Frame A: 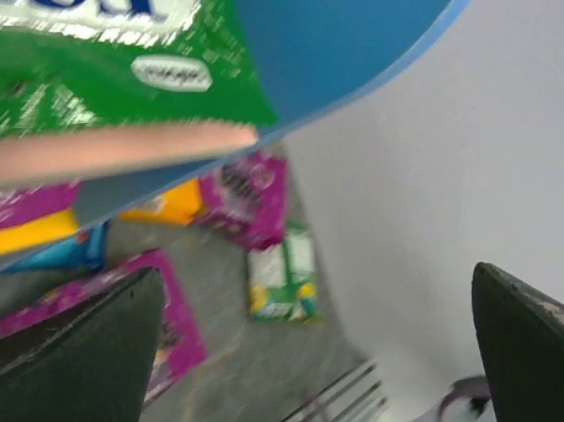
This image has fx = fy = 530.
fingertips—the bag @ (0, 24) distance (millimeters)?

97 mm

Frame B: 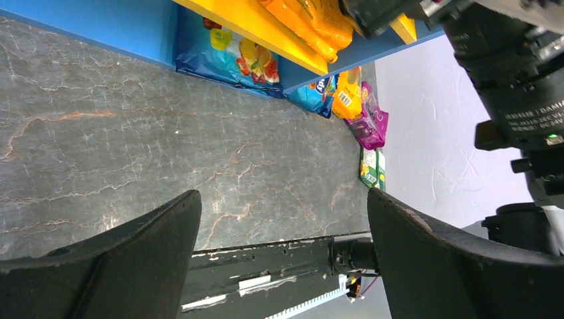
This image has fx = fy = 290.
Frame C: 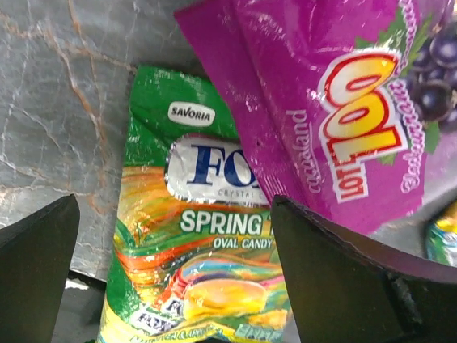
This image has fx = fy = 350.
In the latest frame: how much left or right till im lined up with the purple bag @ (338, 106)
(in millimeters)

59 mm right

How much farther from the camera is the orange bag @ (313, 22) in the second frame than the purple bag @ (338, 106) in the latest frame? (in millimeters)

216 mm

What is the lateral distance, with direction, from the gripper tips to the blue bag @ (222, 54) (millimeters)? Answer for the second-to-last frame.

89 mm left

